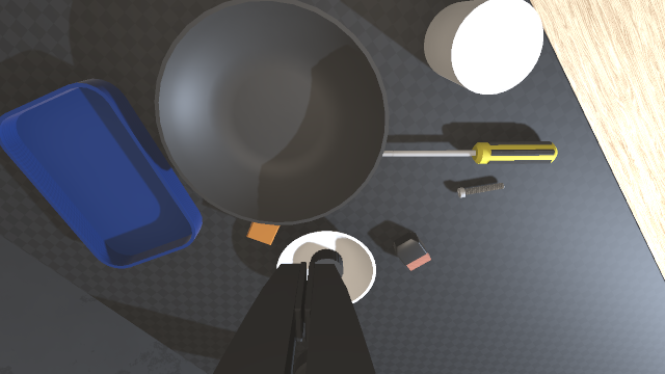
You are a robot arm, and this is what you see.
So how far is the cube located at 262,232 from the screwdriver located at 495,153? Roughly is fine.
about 21 centimetres

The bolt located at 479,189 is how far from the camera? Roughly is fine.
about 32 centimetres

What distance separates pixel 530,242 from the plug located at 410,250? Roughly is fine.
about 13 centimetres

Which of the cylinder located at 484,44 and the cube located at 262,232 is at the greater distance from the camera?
the cube

